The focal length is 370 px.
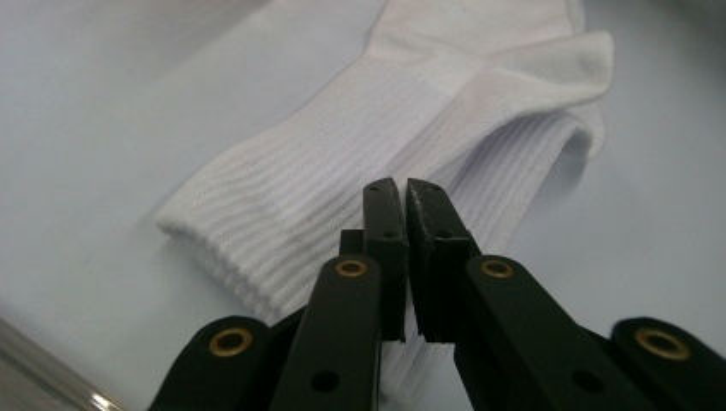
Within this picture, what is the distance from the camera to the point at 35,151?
10.5 centimetres

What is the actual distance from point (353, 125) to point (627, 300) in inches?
4.33

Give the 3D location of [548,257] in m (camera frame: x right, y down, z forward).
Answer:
(0.063, 0.018, 0.125)

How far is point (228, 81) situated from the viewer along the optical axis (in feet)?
0.425

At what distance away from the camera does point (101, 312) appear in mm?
92

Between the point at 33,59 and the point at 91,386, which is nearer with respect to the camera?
the point at 91,386

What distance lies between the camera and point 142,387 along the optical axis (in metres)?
0.087

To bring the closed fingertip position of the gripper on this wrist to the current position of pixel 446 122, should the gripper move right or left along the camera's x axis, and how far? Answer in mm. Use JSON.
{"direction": "right", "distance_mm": 18}

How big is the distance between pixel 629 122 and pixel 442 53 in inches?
3.61

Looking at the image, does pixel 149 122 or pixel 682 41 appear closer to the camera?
pixel 149 122

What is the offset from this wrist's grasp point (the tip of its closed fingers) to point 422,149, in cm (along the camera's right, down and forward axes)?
(0.9, -2.4, 0.5)

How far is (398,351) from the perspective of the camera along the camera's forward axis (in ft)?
0.292

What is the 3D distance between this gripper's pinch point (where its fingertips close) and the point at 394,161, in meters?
0.020

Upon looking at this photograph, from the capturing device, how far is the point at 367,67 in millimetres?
137

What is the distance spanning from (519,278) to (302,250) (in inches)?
2.03

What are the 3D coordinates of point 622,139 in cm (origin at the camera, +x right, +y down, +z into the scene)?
(11.3, -2.8, 16.0)

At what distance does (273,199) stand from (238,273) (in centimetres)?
2.2

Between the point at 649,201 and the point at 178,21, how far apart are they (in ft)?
0.641

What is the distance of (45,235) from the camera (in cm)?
9.7

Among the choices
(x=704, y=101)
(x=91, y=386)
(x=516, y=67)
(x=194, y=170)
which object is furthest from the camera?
(x=704, y=101)

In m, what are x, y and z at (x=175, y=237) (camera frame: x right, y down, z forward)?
(-0.045, 0.008, 0.090)

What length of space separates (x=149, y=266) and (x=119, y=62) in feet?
0.241

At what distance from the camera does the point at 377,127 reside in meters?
0.120

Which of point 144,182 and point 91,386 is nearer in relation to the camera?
point 91,386

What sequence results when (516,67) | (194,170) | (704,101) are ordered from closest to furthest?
(194,170)
(516,67)
(704,101)

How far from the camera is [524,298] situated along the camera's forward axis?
62 mm

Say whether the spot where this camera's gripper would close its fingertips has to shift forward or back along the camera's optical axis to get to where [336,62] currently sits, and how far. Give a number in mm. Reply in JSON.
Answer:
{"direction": "forward", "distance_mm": 30}
